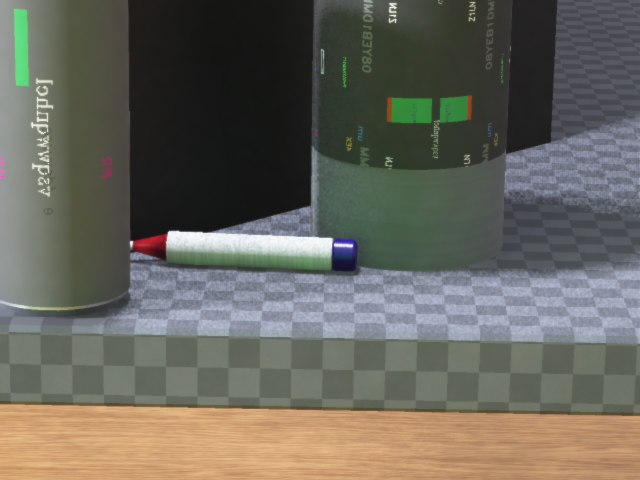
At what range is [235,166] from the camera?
940 millimetres

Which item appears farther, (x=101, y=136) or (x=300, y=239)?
(x=300, y=239)

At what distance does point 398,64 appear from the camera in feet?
2.855

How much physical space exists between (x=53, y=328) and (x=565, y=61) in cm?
48.7

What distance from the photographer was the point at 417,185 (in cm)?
88.4

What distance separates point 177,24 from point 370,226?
0.107m

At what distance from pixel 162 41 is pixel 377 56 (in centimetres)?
8.6

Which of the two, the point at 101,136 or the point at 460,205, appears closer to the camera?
the point at 101,136

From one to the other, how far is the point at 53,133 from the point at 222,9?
0.421 feet

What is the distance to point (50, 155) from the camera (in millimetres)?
814

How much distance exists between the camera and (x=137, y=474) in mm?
2449

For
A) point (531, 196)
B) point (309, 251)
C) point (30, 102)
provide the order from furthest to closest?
point (531, 196), point (309, 251), point (30, 102)

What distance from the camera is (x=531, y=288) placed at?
0.876m

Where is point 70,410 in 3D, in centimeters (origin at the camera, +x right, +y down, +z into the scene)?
(-27.8, 19.0, 262.0)

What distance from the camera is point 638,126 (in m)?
1.112

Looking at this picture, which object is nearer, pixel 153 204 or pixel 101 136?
pixel 101 136

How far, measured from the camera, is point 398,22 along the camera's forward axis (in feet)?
2.840

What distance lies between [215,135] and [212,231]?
0.129ft

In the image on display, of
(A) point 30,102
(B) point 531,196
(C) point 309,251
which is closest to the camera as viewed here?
(A) point 30,102

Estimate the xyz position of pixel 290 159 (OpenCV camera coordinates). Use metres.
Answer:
(-0.012, -0.033, 0.961)

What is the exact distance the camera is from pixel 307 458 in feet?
8.194

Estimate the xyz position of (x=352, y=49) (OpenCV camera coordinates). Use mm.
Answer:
(12, -71, 876)

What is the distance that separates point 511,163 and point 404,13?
195mm
